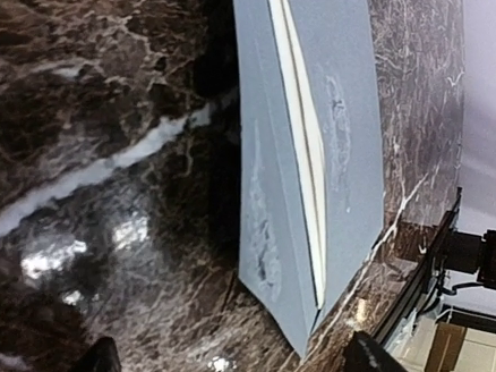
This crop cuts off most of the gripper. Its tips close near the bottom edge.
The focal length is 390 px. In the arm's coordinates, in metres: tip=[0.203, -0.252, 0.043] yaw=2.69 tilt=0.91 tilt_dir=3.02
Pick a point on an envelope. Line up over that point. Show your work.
Envelope: at (308, 84)
Where the gripper would land: (152, 312)
Offset right in the image: about 0.088 m
Offset up in the image: about 0.069 m
Image right, in the arm's axes = (cos(yaw), sin(yaw)) = (cos(2.69), sin(2.69)) = (-0.900, 0.436)
Image up, in the arm's axes = (-sin(yaw), cos(yaw)) = (-0.436, -0.900)
Move = offset right * image right + offset up * image up = 0.088 * (-0.900, 0.436) + 0.069 * (-0.436, -0.900) = (-0.109, -0.024) m
New position = tip + move = (0.203, -0.252) + (-0.109, -0.024) = (0.094, -0.276) m
Distance to move = sqrt((-0.109)^2 + (-0.024)^2) = 0.112 m
Already lined up (within 0.02 m)? 0.112 >= 0.02, so no
